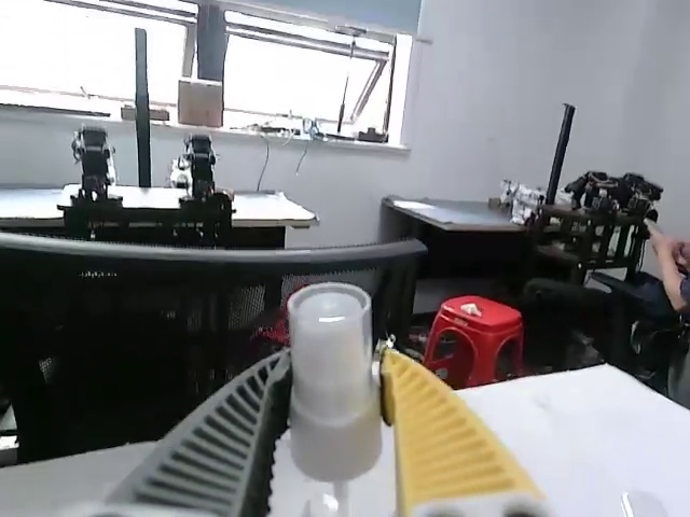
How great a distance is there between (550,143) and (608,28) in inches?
22.57

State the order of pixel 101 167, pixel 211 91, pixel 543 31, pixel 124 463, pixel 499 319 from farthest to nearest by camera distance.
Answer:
pixel 543 31, pixel 211 91, pixel 499 319, pixel 101 167, pixel 124 463

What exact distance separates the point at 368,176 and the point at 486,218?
1.667ft

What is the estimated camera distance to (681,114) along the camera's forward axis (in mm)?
2076

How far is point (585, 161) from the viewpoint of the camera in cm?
238.4

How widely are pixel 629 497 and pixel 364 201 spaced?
1.665 meters

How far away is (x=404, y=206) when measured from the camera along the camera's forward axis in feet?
6.399

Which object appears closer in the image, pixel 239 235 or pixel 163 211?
pixel 163 211

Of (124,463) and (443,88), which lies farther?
(443,88)

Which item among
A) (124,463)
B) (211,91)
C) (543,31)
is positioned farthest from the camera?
(543,31)

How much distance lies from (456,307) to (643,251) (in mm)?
691

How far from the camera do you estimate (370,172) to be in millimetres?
2014

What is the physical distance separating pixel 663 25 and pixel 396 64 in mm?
1209

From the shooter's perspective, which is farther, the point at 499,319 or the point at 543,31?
the point at 543,31

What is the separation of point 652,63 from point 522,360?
5.038 ft

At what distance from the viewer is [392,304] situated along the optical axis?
0.580m

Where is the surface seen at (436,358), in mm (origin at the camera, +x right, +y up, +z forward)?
(275, -310, 1486)

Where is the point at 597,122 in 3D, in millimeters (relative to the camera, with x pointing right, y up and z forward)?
(1201, 643, 2331)

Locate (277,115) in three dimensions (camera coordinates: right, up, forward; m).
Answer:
(-0.263, 0.543, 1.871)

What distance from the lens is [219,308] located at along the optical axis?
0.530 m

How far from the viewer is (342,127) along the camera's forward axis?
197.8cm

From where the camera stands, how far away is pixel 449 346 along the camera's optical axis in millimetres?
1447

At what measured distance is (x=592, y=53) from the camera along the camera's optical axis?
2.251 m
